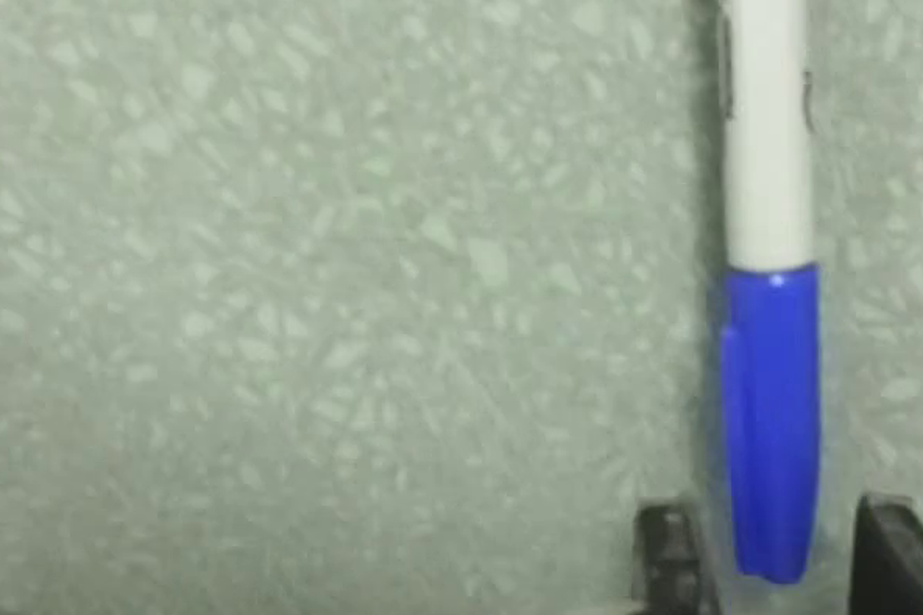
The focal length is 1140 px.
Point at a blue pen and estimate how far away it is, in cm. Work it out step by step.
Location: (781, 342)
Edge pixels: (727, 228), (812, 226)
Size in the image = sqrt((812 - 727)^2 + (228 - 226)^2) = 85 px
True size ≈ 1.2 cm
Distance = focal length * true size / size in the image = 1140 * 1.2 / 85 = 16.1 cm
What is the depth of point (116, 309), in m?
0.172
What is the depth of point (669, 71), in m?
0.161
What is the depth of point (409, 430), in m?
0.184
